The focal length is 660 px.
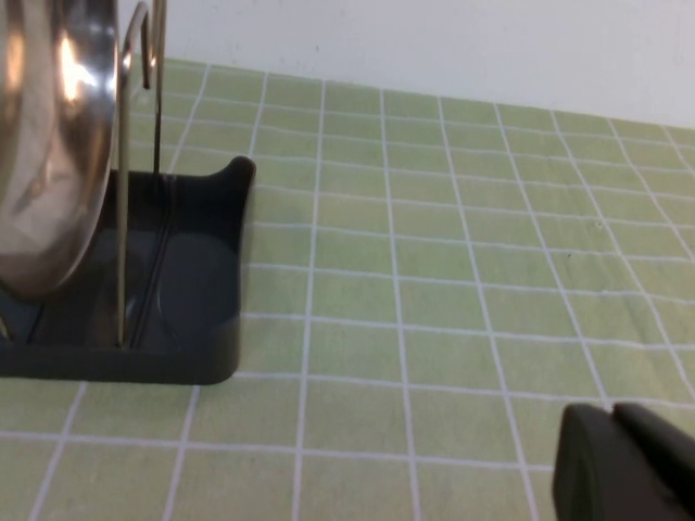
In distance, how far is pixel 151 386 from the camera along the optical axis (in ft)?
1.00

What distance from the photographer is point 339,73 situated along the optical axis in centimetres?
56.0

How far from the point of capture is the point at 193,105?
0.50m

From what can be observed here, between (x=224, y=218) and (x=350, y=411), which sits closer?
(x=350, y=411)

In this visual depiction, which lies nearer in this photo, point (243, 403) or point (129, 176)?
point (243, 403)

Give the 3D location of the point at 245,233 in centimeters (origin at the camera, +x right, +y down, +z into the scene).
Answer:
(-6.0, -2.5, 39.7)

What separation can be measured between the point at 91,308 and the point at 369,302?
5.75 inches

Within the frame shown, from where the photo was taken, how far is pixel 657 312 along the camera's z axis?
39.9 cm

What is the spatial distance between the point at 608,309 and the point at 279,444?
0.22 metres

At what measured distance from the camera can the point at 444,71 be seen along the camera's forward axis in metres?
0.56

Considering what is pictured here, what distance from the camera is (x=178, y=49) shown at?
1.794 feet

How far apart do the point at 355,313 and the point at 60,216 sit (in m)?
0.16

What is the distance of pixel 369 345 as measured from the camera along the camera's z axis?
1.129 ft

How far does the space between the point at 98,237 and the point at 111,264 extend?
2.5 cm

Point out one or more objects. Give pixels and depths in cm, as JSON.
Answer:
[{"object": "rack", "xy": [163, 315], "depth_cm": 34.0}]

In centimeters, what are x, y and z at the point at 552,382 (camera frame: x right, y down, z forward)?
(10.7, 5.6, 34.3)

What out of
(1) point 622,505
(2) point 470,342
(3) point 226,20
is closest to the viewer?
(1) point 622,505

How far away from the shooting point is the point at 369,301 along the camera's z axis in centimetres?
36.9
